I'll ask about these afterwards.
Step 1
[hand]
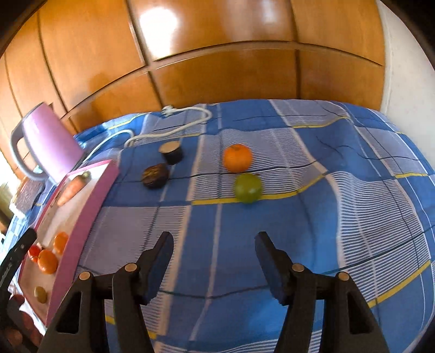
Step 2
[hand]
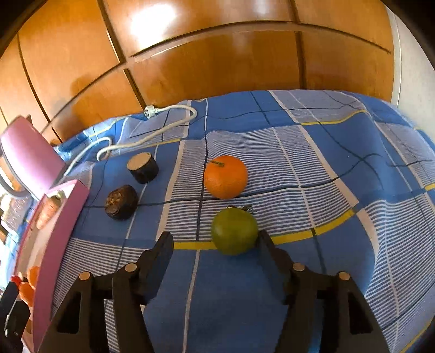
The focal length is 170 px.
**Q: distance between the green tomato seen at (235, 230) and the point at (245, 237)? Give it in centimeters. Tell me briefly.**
Just about 0.8 cm.

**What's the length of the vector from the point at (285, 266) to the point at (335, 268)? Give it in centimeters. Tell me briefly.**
About 5.3 cm apart.

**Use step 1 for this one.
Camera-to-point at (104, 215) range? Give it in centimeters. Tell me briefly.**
Maybe 21.4 cm.

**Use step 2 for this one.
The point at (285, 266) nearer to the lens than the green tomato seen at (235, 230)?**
Yes

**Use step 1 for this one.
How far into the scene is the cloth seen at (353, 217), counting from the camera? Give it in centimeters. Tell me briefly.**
13.0 cm, roughly.

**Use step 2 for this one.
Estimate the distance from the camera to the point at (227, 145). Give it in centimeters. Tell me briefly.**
I'd say 20.6 cm.

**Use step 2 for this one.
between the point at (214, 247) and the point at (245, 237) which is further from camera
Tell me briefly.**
The point at (214, 247) is further.

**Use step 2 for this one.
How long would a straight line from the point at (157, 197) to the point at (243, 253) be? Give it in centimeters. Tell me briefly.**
They're about 11.1 cm apart.

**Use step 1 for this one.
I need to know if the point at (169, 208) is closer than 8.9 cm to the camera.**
No

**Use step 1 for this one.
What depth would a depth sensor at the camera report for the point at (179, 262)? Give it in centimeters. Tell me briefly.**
15.2 cm.

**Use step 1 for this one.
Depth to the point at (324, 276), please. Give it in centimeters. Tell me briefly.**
6.7 cm or so.

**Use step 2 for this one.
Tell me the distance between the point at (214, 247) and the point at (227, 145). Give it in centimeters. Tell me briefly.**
Best guess: 13.0 cm.

